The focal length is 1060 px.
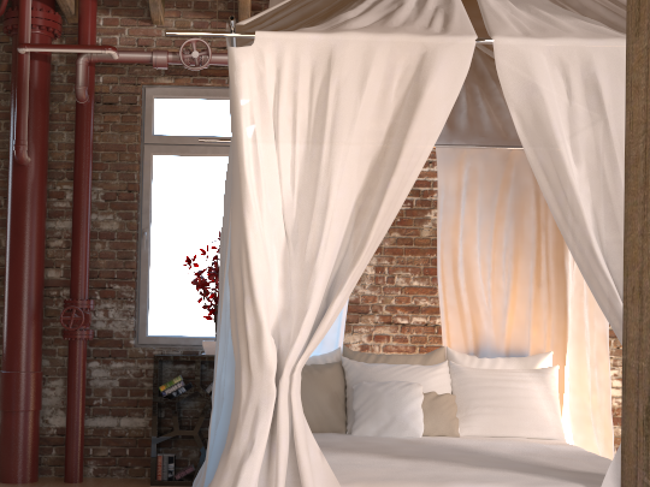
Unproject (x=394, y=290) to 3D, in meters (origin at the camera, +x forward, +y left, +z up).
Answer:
(7.25, -0.47, -0.32)

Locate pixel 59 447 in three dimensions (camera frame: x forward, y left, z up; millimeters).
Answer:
(7024, 1778, -1376)

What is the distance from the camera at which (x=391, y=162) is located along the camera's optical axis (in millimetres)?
3746

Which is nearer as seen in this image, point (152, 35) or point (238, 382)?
point (238, 382)

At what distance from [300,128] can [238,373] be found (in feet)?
2.93

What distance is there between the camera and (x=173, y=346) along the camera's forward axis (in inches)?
284

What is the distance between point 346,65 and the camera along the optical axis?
3.74 metres

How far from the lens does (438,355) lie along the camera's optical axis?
593 cm

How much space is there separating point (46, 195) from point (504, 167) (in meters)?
2.99

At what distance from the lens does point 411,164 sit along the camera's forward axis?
376 cm

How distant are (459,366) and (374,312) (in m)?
1.48

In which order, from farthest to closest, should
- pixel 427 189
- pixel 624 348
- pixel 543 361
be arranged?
pixel 427 189, pixel 543 361, pixel 624 348

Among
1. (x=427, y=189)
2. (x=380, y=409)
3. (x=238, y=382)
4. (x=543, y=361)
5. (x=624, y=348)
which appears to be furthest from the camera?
(x=427, y=189)

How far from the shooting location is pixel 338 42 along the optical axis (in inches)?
147

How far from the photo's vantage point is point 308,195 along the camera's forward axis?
376 centimetres

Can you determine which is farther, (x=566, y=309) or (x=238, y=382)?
(x=566, y=309)

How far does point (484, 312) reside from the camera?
595 cm

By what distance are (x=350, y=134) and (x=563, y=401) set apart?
9.11 feet

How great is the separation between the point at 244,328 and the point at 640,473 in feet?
5.88

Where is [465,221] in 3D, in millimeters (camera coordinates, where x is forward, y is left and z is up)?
(6014, -785, 119)

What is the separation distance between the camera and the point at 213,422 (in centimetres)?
516

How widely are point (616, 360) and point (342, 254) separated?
4084mm
